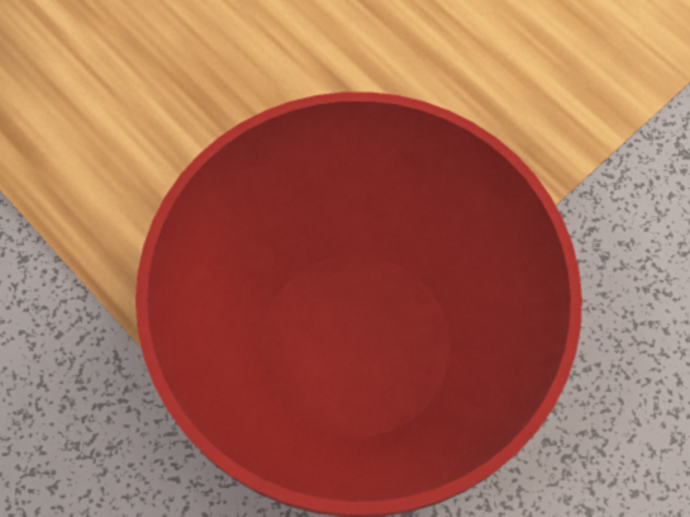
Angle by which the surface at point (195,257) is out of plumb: 28°
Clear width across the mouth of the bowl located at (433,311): 9.0 cm
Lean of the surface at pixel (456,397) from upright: 47°
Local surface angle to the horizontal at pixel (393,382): 0°
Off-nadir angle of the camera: 22°
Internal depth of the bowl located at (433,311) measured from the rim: 4.0 cm
